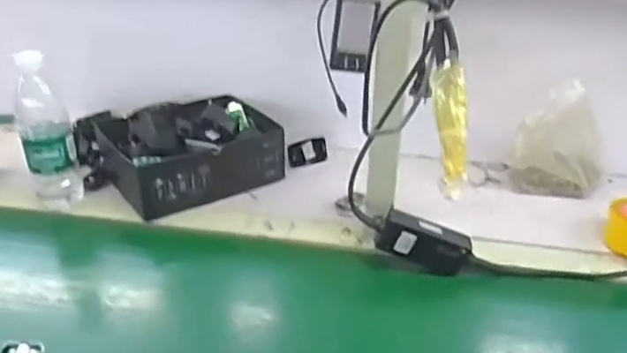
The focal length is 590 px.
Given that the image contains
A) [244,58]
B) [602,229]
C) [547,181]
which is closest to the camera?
[602,229]

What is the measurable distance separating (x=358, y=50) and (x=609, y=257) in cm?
44.9

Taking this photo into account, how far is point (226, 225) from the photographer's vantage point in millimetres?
841

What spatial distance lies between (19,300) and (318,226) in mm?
515

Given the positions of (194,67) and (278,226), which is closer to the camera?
(278,226)

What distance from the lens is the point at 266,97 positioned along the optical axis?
1085mm

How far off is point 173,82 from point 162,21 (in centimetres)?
11.6

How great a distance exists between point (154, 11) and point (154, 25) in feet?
0.086

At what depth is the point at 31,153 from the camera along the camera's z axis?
0.814 meters

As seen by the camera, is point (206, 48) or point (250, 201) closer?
point (250, 201)

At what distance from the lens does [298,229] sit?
2.737ft

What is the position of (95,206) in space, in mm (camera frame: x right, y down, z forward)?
(-334, 45, 899)

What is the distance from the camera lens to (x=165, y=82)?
1144 mm

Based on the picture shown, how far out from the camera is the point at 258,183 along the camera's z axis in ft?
3.022

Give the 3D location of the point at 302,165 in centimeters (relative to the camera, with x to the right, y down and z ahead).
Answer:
(-1.9, -1.9, 101.1)

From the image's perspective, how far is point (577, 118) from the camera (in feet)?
2.808

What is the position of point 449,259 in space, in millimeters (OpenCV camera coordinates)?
(171, 105, 736)

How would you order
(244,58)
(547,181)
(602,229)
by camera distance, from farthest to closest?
1. (244,58)
2. (547,181)
3. (602,229)

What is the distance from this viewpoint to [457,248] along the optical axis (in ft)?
2.399

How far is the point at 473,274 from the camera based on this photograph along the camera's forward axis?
77.0 cm

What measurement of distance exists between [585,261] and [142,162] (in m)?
0.620

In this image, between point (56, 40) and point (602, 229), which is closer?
point (602, 229)

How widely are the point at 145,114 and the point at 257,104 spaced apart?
0.245 meters
